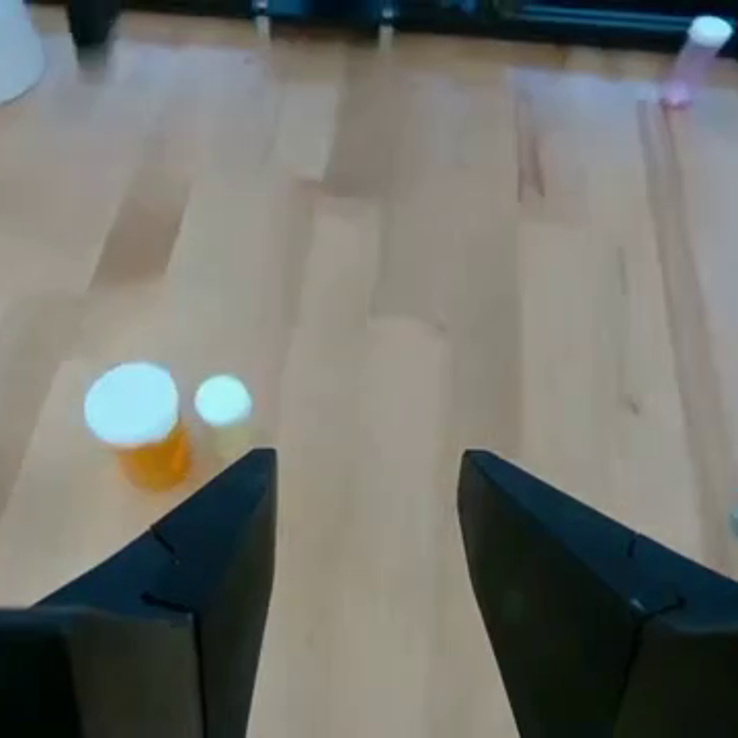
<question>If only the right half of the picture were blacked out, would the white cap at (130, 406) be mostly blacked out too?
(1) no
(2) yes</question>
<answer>(1)</answer>
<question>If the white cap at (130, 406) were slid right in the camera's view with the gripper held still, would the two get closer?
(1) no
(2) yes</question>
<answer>(2)</answer>
